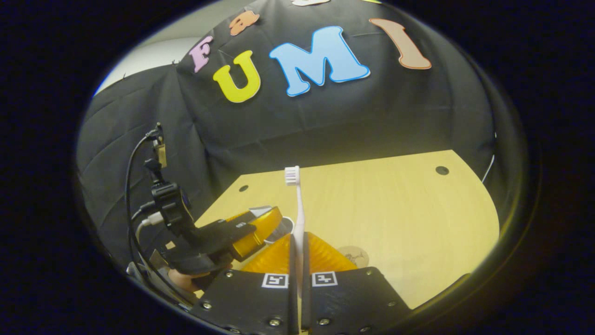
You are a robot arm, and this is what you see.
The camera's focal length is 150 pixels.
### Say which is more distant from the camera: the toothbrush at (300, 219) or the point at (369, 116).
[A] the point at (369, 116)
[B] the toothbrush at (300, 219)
[A]

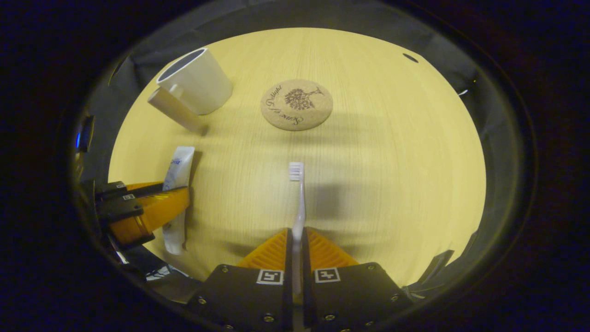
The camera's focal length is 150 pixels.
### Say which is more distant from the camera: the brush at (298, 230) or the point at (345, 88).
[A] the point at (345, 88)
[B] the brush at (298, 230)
[A]

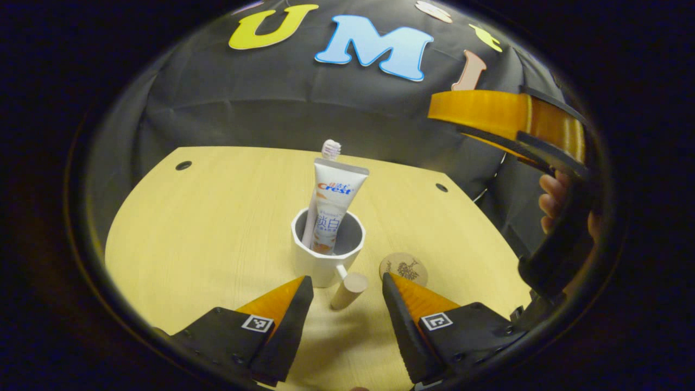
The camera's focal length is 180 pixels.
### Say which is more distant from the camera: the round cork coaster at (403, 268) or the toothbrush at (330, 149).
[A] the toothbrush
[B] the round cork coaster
[B]

